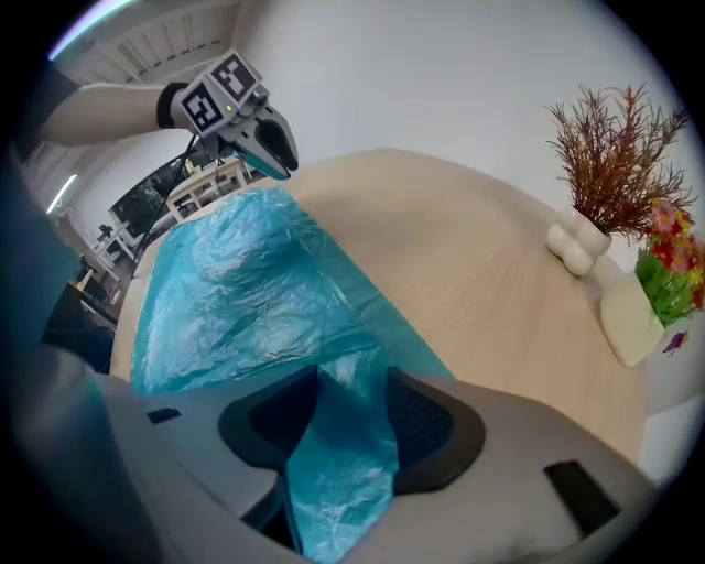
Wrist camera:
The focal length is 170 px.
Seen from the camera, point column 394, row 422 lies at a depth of 7.8 cm.
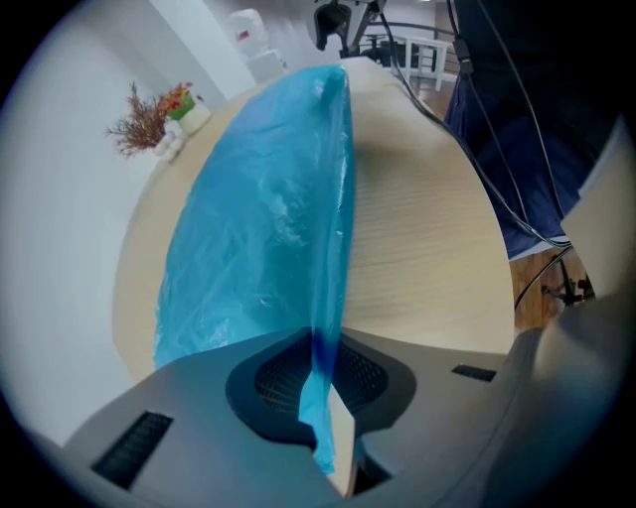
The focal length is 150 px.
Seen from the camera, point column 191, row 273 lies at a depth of 16.4 cm.
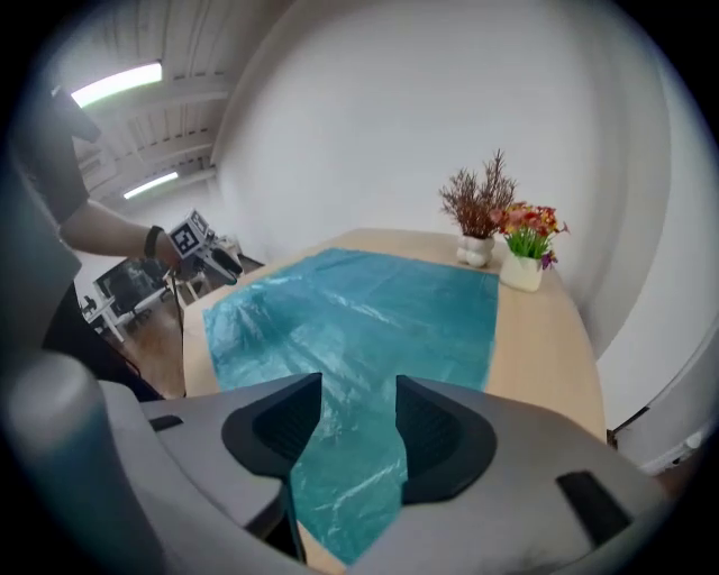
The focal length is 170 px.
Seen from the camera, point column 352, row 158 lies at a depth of 84.4 cm.
